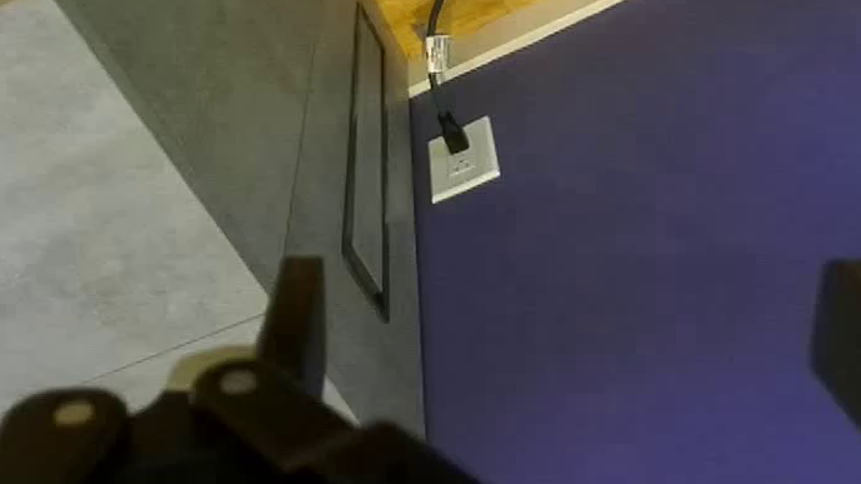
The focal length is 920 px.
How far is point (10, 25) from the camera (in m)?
0.425
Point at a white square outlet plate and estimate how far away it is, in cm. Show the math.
Location: (465, 169)
Endpoints: (430, 172), (494, 145)
Apparent size = √((494 − 430)² + (172 − 145)²) = 69 px
Real size ≈ 7.7 cm
Distance = focal length × real size ÷ apparent size = 920 × 7.7 ÷ 69 = 102.7 cm
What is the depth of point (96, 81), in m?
0.445
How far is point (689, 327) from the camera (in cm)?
68.2
